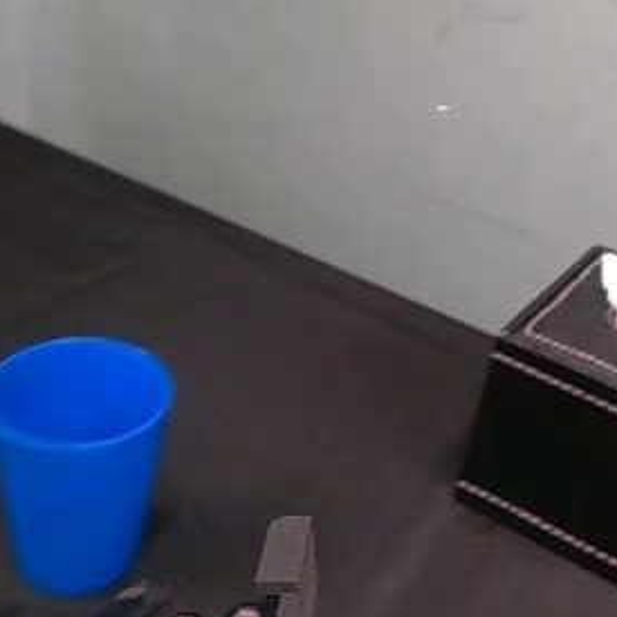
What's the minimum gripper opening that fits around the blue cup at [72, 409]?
around 5.4 centimetres
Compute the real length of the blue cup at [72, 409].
around 9.5 centimetres
